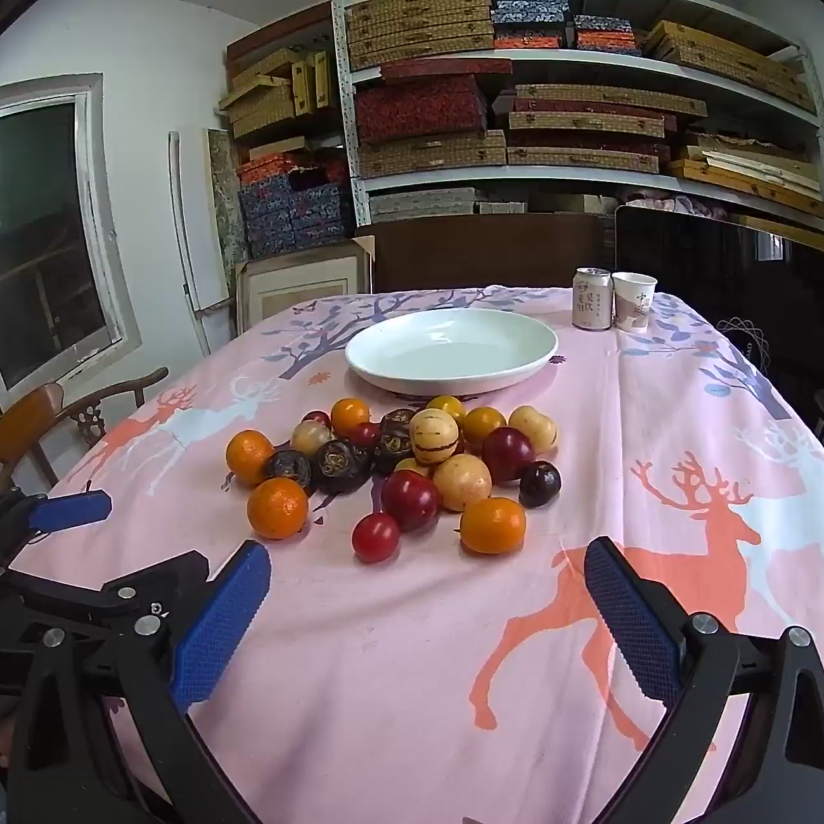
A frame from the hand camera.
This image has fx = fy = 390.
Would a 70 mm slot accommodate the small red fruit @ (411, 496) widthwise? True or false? true
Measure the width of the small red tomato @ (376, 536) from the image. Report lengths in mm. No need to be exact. 30
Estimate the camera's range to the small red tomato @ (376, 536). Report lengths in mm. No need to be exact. 230
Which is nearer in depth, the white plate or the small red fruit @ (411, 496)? small red fruit
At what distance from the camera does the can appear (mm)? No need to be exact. 517
